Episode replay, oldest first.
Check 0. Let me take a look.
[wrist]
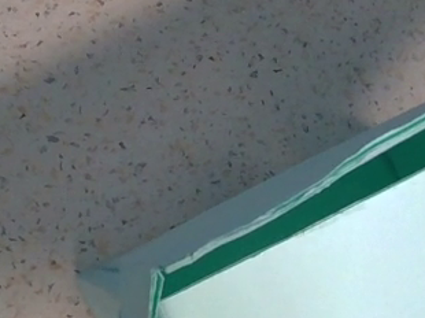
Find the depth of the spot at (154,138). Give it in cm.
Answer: Close to 23.1 cm.
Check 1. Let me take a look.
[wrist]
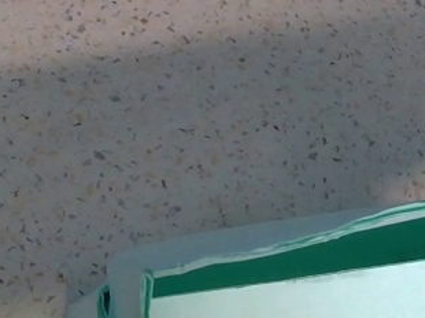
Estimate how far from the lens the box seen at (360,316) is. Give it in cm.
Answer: That's 11.9 cm.
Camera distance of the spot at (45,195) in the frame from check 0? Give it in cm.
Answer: Approximately 21.1 cm.
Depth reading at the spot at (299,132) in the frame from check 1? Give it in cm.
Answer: 25.2 cm from the camera.
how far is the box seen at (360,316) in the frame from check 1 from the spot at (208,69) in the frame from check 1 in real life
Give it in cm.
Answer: About 15.0 cm.
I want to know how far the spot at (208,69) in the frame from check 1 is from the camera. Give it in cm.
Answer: 24.5 cm from the camera.
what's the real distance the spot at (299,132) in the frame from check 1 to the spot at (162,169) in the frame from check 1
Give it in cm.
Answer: Looks like 6.8 cm.
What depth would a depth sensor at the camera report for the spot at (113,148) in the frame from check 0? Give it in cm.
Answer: About 22.4 cm from the camera.
